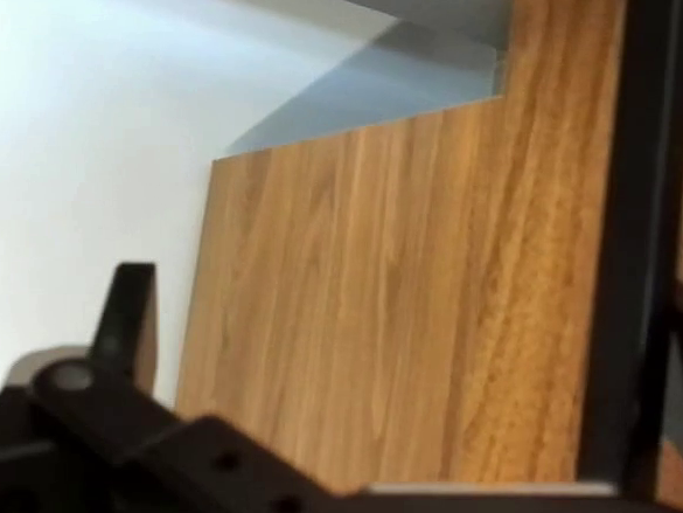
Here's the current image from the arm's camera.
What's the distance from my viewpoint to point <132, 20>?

79.3 cm

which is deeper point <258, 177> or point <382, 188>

point <258, 177>

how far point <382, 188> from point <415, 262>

6.5 cm

